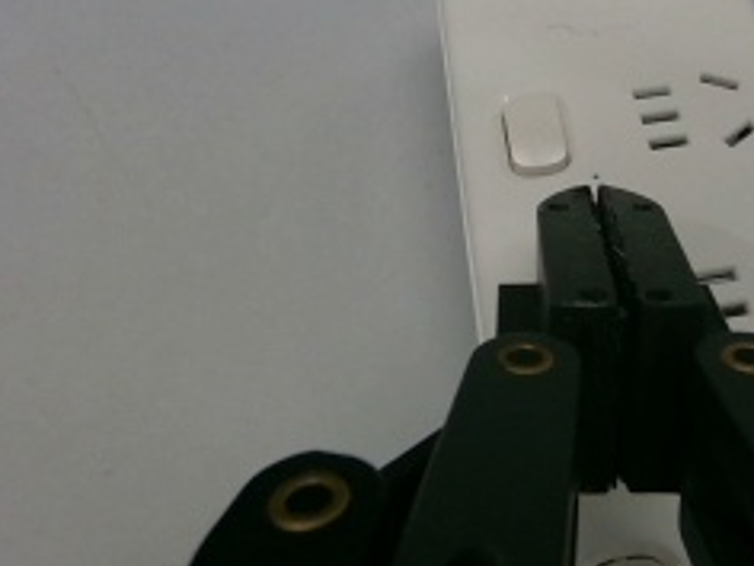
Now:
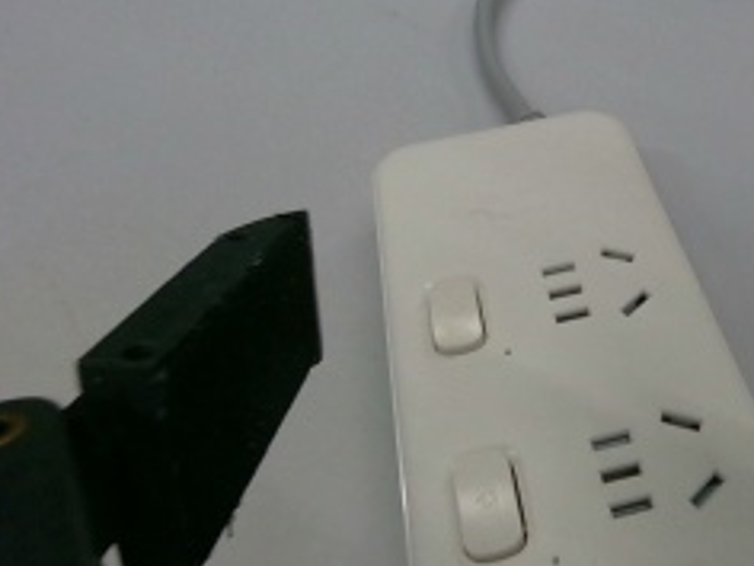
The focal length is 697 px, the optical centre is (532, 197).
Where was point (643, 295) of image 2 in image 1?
[749, 127]
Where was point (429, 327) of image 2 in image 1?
[506, 144]
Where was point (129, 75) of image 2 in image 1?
out of view
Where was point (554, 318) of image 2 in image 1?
[647, 144]
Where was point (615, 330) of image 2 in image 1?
[717, 162]
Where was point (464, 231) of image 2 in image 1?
[543, 46]
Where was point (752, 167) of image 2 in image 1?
out of view
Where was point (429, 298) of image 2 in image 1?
[504, 115]
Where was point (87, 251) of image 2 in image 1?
[110, 56]
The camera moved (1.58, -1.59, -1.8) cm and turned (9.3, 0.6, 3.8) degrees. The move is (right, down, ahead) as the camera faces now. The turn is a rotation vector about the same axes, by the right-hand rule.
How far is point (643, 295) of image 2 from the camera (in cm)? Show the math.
In image 1: (749, 127)
Lens distortion: small
Corrected for the turn = (749, 127) rotated by (-9.3, -0.6, -3.8) degrees = (739, 227)
Shift in x = 739 − 643 = 96 px
Pixels from centre = 739 − 532 = 207 px
Depth = (focal length × move right − pixels from centre × move ahead) / shift = (697 × 1.58 − 207 × (-1.8)) / 96 = (1101.26 − (-372.6)) / 96 = 1473.86 / 96 = 15.4 cm
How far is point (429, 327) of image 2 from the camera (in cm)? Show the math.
In image 1: (506, 144)
Lens distortion: small
Corrected for the turn = (506, 144) rotated by (-9.3, -0.6, -3.8) degrees = (499, 259)
Shift in x = 499 − 429 = 70 px
Pixels from centre = 499 − 532 = -33 px
Depth = (focal length × move right − pixels from centre × move ahead) / shift = (697 × 1.58 − (-33) × (-1.8)) / 70 = (1101.26 − 59.4) / 70 = 1041.86 / 70 = 14.9 cm
